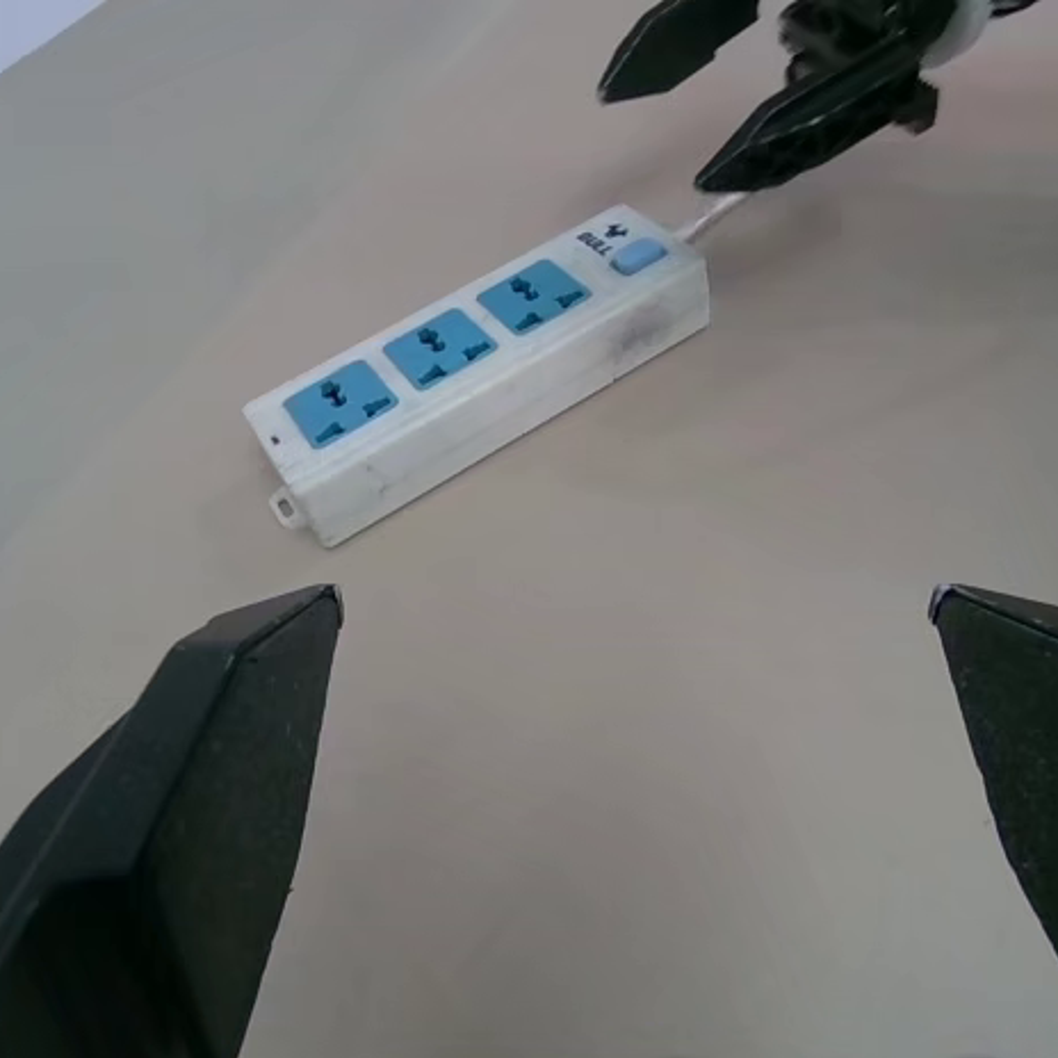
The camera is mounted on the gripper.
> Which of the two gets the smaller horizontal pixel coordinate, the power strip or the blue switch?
the power strip
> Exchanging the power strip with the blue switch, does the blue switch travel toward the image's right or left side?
left
